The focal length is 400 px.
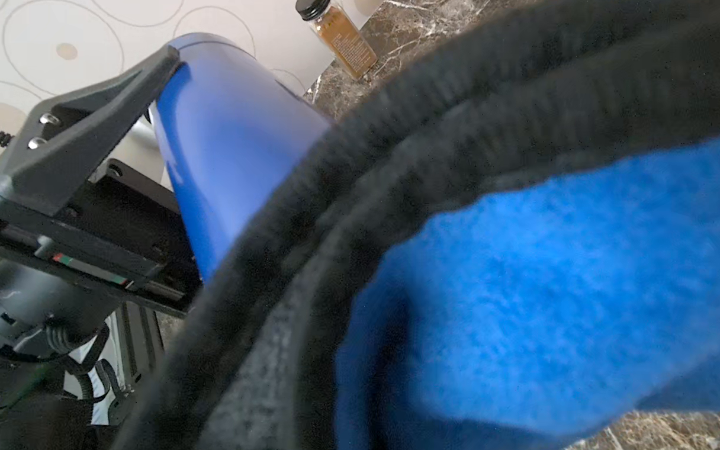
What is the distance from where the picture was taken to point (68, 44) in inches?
20.17

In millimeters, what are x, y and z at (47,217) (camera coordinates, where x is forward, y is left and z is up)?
(187, 126, 4)

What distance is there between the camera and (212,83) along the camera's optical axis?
17.2 centimetres

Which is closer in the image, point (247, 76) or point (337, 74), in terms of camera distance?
point (247, 76)

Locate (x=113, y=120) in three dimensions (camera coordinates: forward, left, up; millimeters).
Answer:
(184, 101, 42)

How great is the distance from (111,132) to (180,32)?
437 mm

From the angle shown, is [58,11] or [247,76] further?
[58,11]

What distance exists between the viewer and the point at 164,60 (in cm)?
18.8

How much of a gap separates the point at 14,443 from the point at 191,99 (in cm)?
33.4

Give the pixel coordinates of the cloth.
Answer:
(624, 251)

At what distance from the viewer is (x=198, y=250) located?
0.466 feet

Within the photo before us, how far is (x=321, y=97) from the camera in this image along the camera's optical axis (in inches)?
22.20

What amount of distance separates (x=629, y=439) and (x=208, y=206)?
0.26 metres

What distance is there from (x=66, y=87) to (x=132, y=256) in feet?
1.43

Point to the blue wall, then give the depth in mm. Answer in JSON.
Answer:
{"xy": [231, 141], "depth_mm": 140}

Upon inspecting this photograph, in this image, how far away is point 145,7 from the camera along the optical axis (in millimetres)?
525

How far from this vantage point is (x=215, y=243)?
0.13 meters

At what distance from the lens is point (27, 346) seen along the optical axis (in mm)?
229
